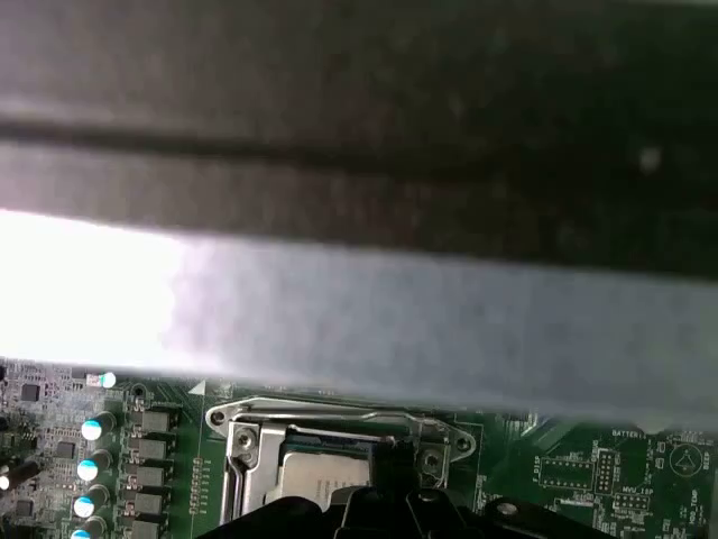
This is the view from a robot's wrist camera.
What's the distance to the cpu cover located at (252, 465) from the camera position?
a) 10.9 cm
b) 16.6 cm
b)
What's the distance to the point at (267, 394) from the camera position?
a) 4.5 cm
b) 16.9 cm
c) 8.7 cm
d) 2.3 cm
b)
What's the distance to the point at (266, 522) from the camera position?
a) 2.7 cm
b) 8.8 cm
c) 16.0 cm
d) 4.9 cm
b)
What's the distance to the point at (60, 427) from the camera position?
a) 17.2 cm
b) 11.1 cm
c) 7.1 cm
a)
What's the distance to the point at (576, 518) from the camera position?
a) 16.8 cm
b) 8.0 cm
a)
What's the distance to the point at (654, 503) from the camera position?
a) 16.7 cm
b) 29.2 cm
a)
